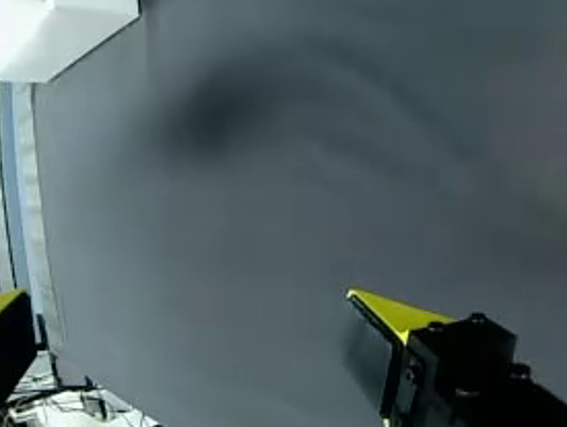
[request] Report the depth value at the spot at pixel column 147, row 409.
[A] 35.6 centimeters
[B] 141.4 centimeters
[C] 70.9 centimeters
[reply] C
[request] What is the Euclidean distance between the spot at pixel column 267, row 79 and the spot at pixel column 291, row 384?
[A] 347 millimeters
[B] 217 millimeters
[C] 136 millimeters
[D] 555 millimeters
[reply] A
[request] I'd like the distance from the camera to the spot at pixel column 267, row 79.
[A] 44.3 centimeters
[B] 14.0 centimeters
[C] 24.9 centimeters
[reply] A
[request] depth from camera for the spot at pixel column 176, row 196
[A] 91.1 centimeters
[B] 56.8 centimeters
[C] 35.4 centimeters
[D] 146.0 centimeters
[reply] B
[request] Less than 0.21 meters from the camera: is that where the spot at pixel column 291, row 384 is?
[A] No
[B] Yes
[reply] A
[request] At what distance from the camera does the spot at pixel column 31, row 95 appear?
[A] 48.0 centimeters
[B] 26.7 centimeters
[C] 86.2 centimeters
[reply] C
